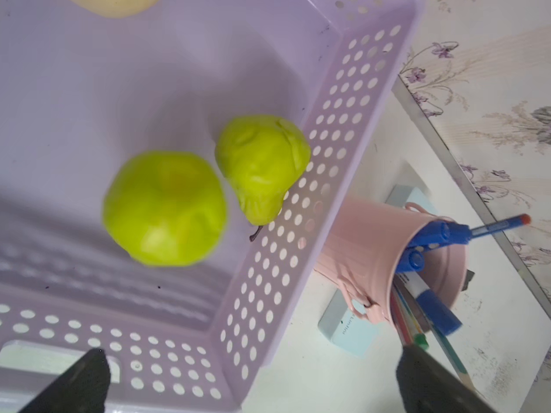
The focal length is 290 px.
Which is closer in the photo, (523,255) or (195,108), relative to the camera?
(195,108)

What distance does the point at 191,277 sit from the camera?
0.862 feet

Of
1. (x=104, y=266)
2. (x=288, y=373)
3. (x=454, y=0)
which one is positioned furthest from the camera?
(x=288, y=373)

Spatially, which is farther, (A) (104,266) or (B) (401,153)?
(B) (401,153)

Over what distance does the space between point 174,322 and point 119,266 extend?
7.0 cm

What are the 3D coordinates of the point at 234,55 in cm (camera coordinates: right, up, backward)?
(-3.5, 12.1, -24.4)

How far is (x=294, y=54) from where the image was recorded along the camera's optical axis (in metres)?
0.270

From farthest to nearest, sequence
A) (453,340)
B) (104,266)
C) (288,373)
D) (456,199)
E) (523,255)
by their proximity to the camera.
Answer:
(523,255) → (453,340) → (456,199) → (288,373) → (104,266)

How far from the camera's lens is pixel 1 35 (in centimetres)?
16.9

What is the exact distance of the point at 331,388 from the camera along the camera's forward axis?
15.26 inches

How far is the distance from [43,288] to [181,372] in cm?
11.8

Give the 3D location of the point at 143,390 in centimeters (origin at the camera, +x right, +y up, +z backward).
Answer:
(-8.6, -11.1, -18.9)

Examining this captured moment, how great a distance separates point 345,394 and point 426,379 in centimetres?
37.1

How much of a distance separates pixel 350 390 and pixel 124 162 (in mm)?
386

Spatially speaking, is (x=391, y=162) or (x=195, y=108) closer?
(x=195, y=108)

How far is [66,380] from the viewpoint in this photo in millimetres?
76

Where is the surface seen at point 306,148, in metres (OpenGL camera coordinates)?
(0.023, 0.041, -0.220)

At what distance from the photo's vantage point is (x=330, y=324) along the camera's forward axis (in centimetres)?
34.4

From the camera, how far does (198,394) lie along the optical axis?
21.0 centimetres

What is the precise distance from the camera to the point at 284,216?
0.853ft

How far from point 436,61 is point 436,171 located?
13.7cm

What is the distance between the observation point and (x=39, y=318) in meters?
0.191

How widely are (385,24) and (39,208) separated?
30.2 centimetres
